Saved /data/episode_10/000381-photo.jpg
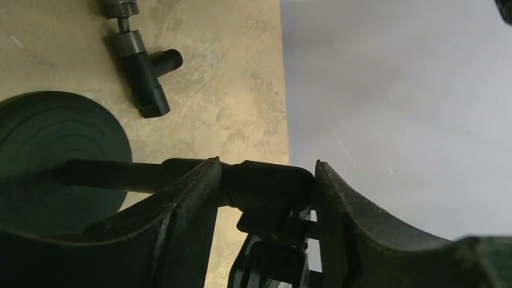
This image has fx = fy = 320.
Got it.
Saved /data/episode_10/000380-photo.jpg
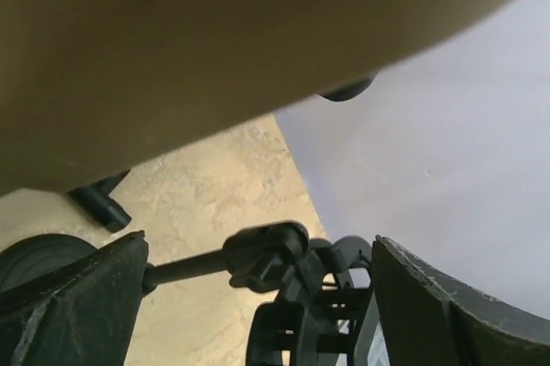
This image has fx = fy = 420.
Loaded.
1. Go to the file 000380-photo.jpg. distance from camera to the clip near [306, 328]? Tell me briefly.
The clip near [306, 328] lies at roughly 16.9 centimetres from the camera.
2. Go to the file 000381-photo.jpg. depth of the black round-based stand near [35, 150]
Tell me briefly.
The distance from the camera to the black round-based stand near [35, 150] is 19.9 centimetres.
